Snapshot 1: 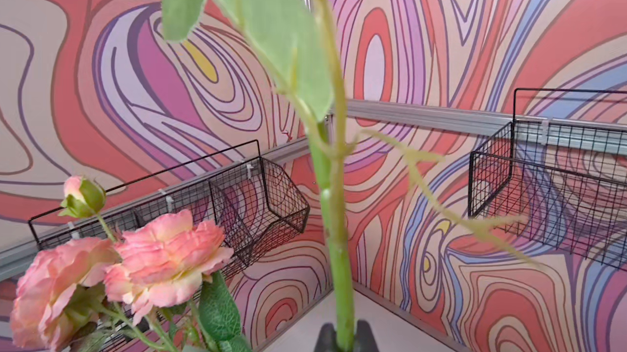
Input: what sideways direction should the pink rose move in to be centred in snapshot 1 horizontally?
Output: right
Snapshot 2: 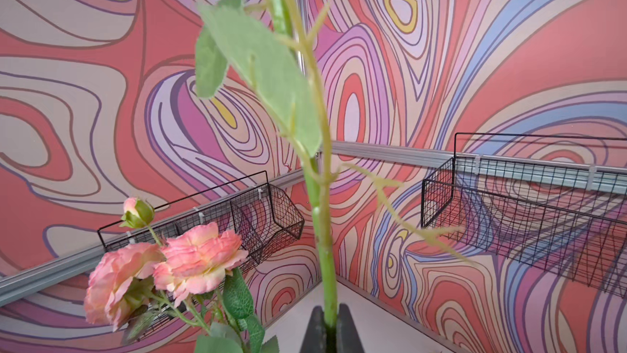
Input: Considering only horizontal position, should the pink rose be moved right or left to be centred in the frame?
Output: right
